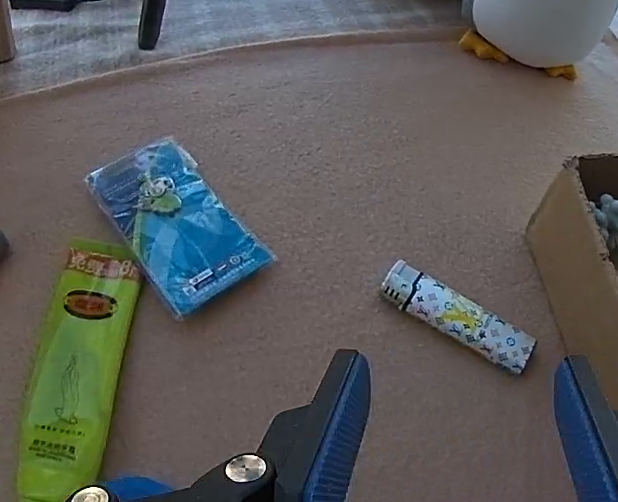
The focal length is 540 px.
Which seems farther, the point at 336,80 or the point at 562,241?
the point at 336,80

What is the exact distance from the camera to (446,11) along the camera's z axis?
433 millimetres

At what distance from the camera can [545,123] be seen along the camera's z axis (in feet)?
1.173

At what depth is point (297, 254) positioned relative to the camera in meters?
0.281

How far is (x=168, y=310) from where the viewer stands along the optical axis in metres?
0.258

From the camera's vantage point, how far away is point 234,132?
326 mm

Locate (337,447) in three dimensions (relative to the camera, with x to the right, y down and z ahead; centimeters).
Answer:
(0.4, 3.5, 9.4)

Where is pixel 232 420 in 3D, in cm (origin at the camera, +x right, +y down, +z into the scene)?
(-3.6, 7.3, 23.1)

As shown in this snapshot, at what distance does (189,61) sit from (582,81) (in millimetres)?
315

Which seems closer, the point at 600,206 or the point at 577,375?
the point at 577,375

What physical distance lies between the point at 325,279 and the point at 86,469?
0.486ft

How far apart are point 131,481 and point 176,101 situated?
0.753 feet

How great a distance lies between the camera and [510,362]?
243 millimetres

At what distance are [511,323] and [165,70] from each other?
27.5 cm

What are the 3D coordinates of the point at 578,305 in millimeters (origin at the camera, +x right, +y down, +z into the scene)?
(130, 28, 240)

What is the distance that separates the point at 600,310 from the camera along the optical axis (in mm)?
220

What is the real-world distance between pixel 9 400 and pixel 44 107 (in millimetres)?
192

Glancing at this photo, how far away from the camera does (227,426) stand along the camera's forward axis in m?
0.229

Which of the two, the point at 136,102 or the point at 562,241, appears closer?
the point at 562,241

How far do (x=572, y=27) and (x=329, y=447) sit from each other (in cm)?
37.6

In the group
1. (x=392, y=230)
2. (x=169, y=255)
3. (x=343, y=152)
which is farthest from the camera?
(x=343, y=152)

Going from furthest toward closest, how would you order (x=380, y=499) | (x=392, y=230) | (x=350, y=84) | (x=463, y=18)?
1. (x=463, y=18)
2. (x=350, y=84)
3. (x=392, y=230)
4. (x=380, y=499)

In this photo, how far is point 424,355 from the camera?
0.833ft
